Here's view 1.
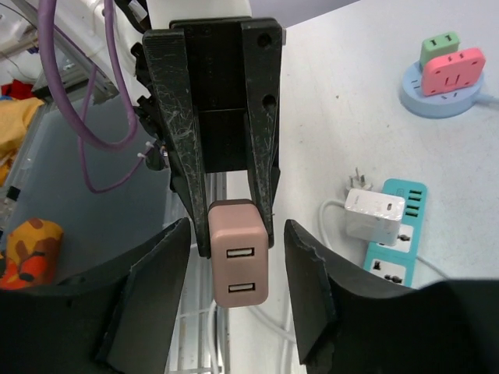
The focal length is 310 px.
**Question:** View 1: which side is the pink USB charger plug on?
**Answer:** right

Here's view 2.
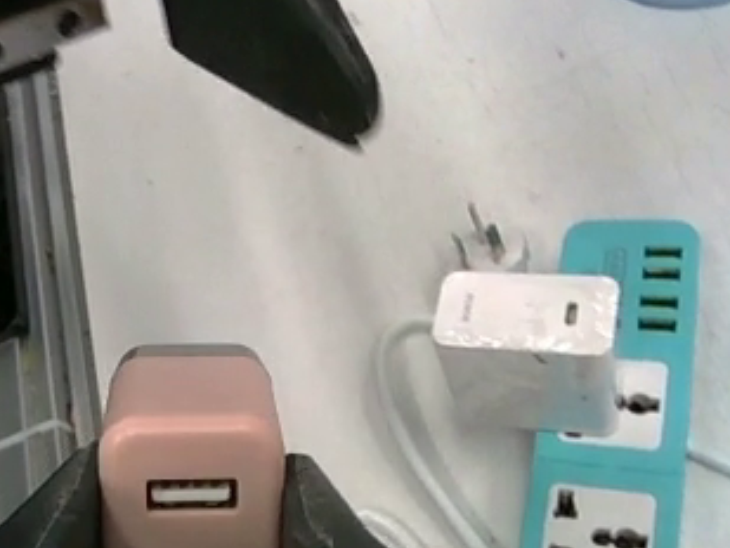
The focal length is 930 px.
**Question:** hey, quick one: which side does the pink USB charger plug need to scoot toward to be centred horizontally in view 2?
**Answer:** right

